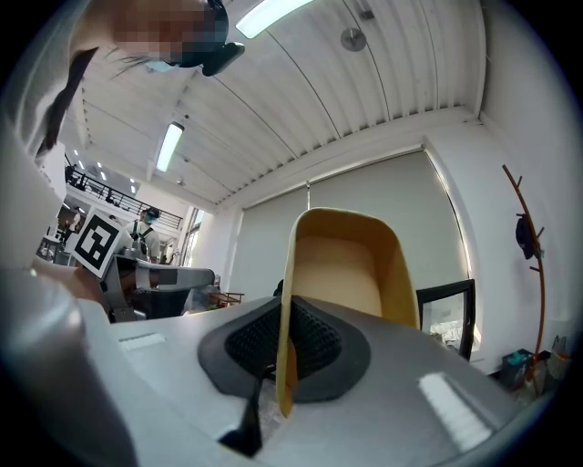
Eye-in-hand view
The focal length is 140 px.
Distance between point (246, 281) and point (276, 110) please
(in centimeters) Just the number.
258.5

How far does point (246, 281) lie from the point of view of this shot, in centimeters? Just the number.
227.9

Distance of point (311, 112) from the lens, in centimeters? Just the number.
136.4

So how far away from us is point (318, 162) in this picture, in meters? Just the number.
1.881

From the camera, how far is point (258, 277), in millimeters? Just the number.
2145

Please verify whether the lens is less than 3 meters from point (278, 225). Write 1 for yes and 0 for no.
1

